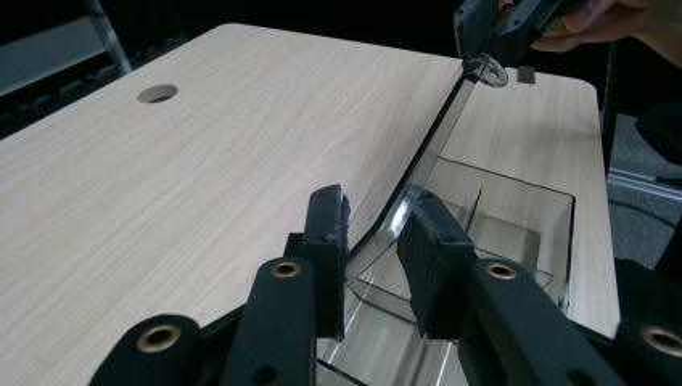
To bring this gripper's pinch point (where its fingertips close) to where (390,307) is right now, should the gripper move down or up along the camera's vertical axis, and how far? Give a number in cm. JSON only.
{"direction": "down", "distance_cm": 7.1}

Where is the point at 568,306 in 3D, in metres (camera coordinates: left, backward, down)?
(-0.154, -0.235, 0.077)

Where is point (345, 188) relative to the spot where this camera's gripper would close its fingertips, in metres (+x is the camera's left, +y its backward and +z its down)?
(0.006, -0.208, -0.011)

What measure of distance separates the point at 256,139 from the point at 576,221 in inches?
12.29

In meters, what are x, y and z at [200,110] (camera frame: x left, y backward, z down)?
(0.171, -0.423, -0.101)

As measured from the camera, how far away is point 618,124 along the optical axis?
4.641ft

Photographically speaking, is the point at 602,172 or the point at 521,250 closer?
the point at 521,250

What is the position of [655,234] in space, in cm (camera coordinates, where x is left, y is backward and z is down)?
(-94.3, -103.9, 12.2)

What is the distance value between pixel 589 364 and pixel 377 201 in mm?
265

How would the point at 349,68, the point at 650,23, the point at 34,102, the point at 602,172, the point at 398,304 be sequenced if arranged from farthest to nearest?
the point at 34,102, the point at 349,68, the point at 602,172, the point at 650,23, the point at 398,304

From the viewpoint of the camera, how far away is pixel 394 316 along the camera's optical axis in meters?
0.234

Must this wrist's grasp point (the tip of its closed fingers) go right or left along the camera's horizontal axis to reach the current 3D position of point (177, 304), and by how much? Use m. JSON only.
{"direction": "left", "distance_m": 0.124}

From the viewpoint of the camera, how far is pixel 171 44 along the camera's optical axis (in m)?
2.183

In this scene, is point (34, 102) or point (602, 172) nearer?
point (602, 172)

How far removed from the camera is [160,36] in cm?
214.9

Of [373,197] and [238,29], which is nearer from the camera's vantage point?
[373,197]

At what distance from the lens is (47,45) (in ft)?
4.542

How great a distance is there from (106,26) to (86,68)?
0.484m

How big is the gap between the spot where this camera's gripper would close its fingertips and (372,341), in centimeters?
14.0

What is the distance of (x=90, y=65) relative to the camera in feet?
6.063

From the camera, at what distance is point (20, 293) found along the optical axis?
0.252 meters

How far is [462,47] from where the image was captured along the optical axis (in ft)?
0.632

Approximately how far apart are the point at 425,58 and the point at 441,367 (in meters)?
0.429

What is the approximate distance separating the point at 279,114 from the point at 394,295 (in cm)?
25.7

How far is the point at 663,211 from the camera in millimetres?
1105

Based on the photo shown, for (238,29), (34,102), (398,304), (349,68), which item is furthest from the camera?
(34,102)

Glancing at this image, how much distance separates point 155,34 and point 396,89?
222.7cm
